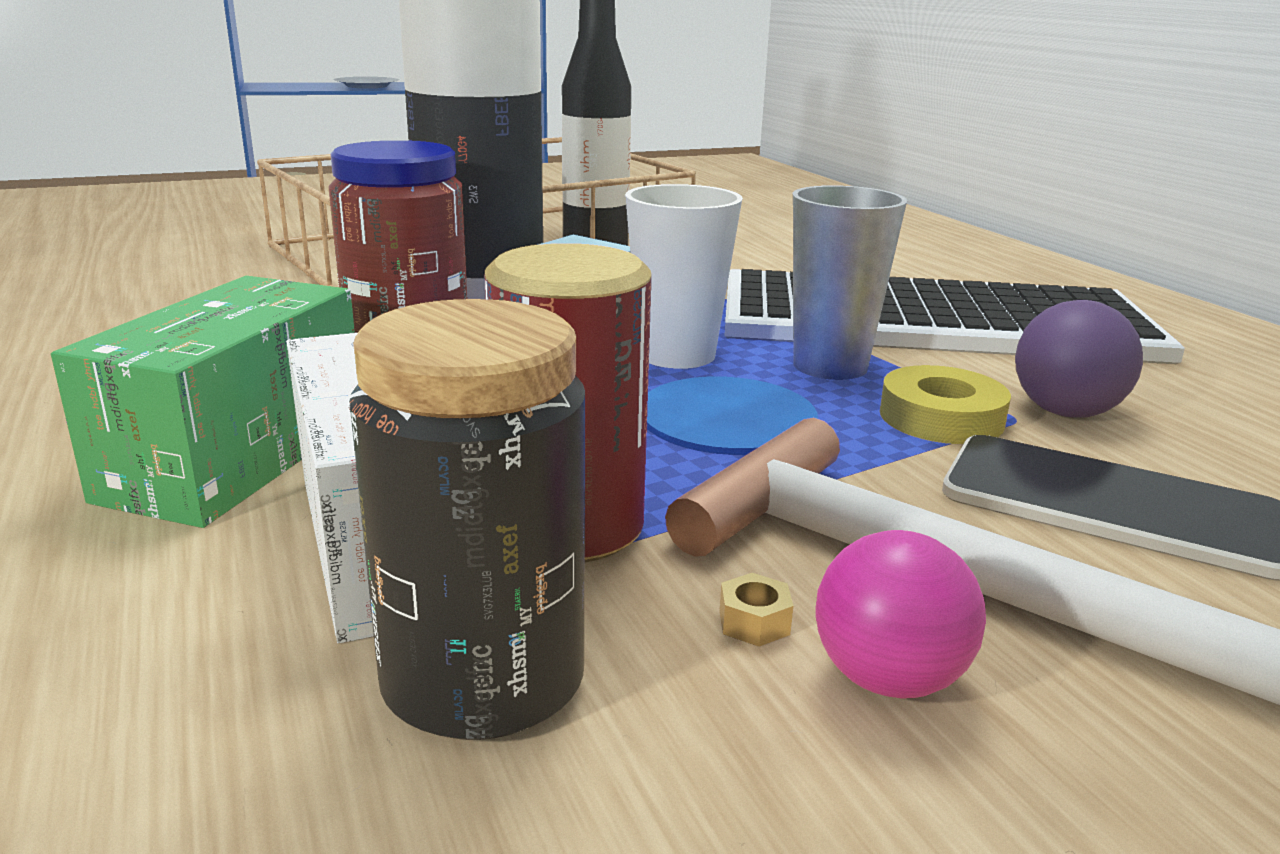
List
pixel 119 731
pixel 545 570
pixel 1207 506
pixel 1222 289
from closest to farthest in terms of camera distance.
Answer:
1. pixel 545 570
2. pixel 119 731
3. pixel 1207 506
4. pixel 1222 289

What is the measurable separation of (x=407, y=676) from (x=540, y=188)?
1.417ft

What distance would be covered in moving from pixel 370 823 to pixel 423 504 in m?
0.10

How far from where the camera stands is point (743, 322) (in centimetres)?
67.4

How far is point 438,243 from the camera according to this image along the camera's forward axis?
1.814ft

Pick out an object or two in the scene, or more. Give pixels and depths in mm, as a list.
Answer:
- ball [1079,358]: 533 mm
- jar [397,225]: 537 mm

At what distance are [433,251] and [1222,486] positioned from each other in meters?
0.42

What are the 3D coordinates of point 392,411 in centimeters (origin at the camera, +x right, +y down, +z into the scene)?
(-6.9, -0.4, 27.6)

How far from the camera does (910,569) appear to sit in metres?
0.32

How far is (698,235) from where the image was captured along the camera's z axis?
58.3 cm

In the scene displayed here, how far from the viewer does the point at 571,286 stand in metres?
0.37

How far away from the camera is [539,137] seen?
654 millimetres

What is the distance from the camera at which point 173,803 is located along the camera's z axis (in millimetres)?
293

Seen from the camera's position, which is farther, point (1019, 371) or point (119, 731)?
point (1019, 371)

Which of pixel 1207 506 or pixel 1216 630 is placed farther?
pixel 1207 506

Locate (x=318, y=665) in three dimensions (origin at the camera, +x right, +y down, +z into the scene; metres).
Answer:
(-0.114, 0.085, 0.353)

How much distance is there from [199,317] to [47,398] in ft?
0.53

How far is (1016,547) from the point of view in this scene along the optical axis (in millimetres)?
389
